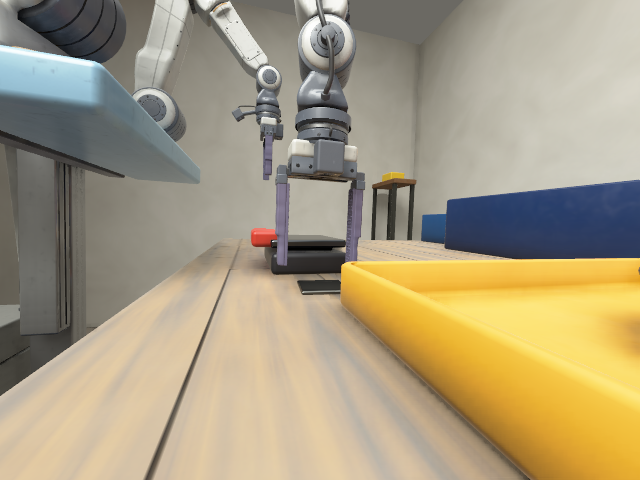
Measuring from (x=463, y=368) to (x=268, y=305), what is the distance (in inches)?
7.49

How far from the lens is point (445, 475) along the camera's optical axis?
0.295ft

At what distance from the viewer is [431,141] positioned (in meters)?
2.379

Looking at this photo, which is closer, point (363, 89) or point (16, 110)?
point (16, 110)

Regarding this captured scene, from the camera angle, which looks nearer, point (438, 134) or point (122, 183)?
point (122, 183)

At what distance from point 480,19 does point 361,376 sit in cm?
264.4

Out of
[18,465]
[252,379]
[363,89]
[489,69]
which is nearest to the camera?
[18,465]

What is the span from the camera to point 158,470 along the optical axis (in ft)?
0.292

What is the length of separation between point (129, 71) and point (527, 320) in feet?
8.866

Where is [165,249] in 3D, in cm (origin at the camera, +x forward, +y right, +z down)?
(211.1, -123.4, 7.6)

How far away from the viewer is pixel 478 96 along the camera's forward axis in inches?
74.57

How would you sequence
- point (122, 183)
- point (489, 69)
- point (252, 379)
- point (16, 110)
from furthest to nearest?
point (122, 183) → point (489, 69) → point (16, 110) → point (252, 379)

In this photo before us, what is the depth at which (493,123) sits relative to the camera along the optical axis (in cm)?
177.5

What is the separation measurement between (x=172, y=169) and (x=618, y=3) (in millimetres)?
1973

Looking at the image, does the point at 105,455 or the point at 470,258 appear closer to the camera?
the point at 105,455

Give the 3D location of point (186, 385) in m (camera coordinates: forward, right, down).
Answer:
(0.135, -0.068, 0.074)

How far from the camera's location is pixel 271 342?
0.606 feet

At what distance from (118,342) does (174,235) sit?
2202 millimetres

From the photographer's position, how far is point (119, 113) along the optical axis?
0.287m

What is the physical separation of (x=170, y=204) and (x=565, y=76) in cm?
262.8

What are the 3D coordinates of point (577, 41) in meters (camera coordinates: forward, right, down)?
(1.323, 1.289, -0.994)

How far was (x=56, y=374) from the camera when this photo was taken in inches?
5.54

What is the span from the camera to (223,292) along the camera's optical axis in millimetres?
308
